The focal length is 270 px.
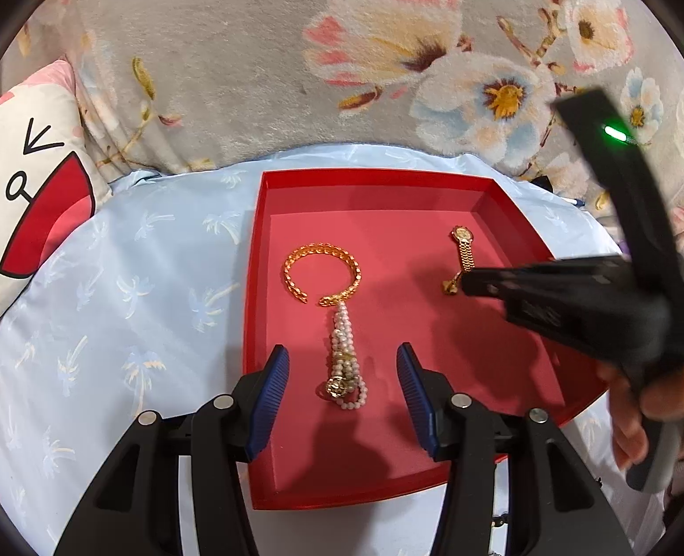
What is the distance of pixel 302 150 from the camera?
34.4cm

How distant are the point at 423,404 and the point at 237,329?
5.70 inches

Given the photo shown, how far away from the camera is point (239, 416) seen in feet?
0.24

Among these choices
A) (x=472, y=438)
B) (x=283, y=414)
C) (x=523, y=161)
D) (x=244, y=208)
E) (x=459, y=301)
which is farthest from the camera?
(x=523, y=161)

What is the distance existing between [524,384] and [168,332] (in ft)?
0.90

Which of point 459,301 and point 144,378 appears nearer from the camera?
point 144,378

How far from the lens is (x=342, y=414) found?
0.15 m

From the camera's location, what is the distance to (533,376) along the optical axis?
16.7 centimetres

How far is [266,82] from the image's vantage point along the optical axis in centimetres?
25.6

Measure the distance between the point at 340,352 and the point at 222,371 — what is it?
0.08 m

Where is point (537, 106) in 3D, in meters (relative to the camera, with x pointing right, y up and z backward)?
(0.280, 0.245, -0.253)

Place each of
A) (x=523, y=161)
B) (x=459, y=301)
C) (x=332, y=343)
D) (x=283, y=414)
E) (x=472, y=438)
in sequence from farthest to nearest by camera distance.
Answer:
(x=523, y=161)
(x=459, y=301)
(x=332, y=343)
(x=283, y=414)
(x=472, y=438)

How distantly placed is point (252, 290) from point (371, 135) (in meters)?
0.29

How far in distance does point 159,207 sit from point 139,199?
0.05m

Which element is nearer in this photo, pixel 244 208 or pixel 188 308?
pixel 188 308

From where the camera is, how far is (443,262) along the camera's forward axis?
0.763 feet

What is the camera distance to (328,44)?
221 millimetres

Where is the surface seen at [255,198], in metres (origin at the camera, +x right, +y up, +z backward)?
(-0.094, 0.086, -0.276)

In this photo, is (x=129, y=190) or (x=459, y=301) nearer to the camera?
(x=459, y=301)

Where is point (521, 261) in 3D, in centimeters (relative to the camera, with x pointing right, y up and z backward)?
(17.5, 1.6, -22.4)

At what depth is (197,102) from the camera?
26.0 centimetres

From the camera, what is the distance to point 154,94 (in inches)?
9.17

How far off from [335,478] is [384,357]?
85mm
